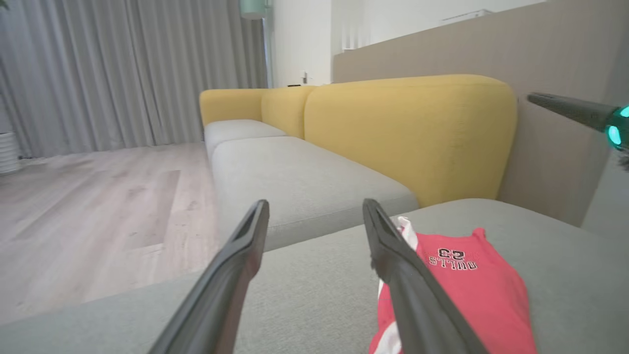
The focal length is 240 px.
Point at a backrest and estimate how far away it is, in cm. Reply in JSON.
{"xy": [424, 128], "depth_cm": 74.4}
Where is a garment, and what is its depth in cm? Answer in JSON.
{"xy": [481, 283], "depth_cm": 28.0}
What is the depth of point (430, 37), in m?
1.016
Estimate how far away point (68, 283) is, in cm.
82.3
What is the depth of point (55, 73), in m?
2.438
